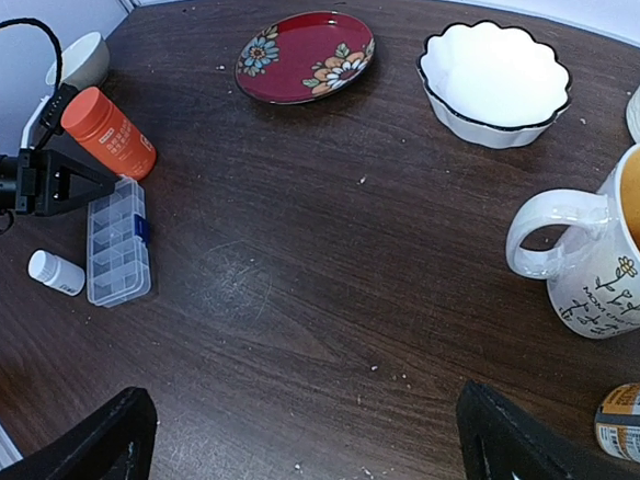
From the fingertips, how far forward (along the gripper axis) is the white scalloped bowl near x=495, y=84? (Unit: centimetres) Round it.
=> approximately 27 centimetres
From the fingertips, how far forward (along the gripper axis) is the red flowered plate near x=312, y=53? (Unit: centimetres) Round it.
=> approximately 37 centimetres
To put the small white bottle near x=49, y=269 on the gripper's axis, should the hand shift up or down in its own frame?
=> down
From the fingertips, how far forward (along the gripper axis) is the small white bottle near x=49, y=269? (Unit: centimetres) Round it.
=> approximately 19 centimetres
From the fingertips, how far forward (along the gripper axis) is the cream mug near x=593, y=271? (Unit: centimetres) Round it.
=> approximately 7 centimetres
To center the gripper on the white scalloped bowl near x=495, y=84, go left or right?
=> right
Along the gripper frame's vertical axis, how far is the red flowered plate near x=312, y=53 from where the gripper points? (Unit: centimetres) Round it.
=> 10 centimetres up
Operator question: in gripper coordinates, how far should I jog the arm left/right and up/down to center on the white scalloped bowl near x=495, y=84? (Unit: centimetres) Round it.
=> 18 centimetres right, then 8 centimetres up
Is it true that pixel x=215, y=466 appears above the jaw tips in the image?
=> no
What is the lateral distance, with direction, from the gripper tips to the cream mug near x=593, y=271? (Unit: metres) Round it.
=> 0.15 metres right
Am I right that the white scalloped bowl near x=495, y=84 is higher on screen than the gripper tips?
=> yes
